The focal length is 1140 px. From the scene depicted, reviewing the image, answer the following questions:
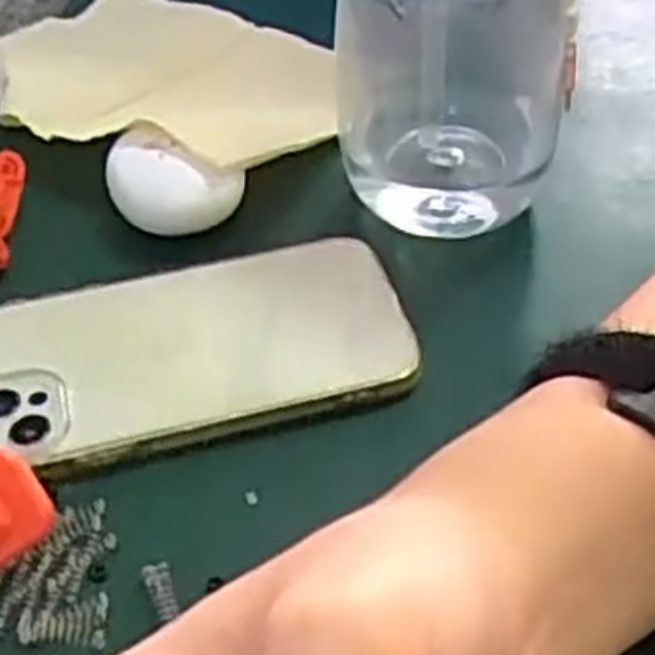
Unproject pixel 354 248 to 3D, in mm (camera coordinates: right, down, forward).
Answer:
(9, -27, 392)

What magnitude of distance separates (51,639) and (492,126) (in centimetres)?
23.7

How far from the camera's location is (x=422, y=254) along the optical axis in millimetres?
407

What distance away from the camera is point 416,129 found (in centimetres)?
41.9

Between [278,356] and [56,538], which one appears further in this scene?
[278,356]

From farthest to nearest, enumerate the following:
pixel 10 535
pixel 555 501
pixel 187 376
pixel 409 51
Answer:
pixel 409 51 → pixel 187 376 → pixel 10 535 → pixel 555 501

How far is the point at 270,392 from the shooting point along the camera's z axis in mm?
348

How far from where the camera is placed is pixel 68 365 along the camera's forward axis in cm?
35.7

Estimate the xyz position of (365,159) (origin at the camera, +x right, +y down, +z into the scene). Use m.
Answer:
(0.014, -0.061, 0.413)

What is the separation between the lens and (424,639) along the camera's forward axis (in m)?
0.166

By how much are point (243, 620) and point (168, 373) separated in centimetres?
18.2

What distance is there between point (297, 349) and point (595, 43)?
235 mm

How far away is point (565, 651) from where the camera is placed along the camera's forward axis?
0.730ft

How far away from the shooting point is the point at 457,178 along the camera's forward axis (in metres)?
0.419

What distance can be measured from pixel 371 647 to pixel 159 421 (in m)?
0.194

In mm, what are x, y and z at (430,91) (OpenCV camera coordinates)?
(38, -88, 418)

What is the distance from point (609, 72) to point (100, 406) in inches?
10.70

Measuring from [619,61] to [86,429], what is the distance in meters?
0.292

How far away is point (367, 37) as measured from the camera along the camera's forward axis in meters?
0.398

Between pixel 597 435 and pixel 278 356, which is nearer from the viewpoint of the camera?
pixel 597 435

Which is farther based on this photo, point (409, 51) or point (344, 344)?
point (409, 51)

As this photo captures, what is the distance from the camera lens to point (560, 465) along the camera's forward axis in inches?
9.17

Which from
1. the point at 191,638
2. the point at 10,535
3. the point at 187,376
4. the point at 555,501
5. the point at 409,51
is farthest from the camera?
the point at 409,51
